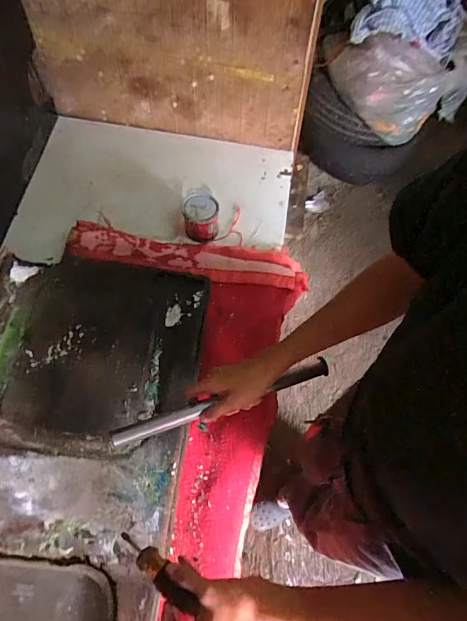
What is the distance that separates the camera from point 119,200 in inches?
36.23

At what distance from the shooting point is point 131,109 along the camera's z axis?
0.96 meters

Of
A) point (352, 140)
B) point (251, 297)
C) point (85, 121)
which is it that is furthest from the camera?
point (352, 140)

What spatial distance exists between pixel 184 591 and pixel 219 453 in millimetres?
238

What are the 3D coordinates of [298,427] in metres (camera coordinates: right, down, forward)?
(0.222, 0.403, 1.329)

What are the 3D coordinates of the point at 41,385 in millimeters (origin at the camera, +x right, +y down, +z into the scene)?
(-301, 120, 637)

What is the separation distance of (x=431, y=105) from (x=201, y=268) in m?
1.19

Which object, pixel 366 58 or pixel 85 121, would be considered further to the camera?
pixel 366 58

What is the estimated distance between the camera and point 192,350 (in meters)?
0.68

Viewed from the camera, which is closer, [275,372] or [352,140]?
[275,372]

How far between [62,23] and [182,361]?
26.23 inches

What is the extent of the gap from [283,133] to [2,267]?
643 mm

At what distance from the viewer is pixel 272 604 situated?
40.8 centimetres

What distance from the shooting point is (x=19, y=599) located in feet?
1.69

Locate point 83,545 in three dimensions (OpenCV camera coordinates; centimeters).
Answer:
(-20.6, 32.4, 53.2)

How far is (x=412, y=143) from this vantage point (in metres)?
1.70

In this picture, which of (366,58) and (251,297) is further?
(366,58)

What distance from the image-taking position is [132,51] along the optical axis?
83.3cm

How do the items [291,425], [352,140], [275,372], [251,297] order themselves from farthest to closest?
[352,140]
[291,425]
[251,297]
[275,372]

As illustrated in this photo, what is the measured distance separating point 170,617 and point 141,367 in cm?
35.1

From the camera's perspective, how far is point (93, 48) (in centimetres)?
84.6

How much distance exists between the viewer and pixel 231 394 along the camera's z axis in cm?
54.0

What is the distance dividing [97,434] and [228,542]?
0.27m
